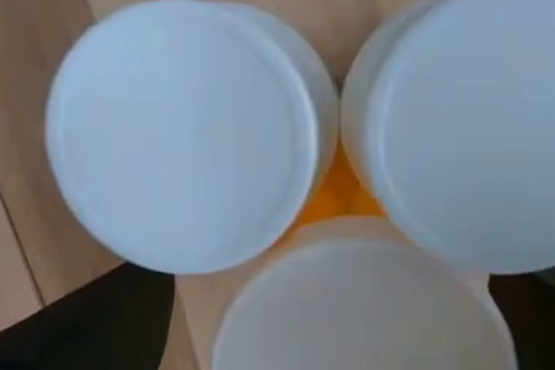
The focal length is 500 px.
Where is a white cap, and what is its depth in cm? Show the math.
Position in the image: (186, 142)
Opposite edges: (191, 0), (191, 272)
Size in pixels = 272 - 0 = 272 px
Real size ≈ 3.4 cm
Depth = focal length * real size / size in pixels = 500 * 3.4 / 272 = 6.2 cm
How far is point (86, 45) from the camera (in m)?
0.060
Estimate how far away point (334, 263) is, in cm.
6.8
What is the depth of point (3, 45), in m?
0.134
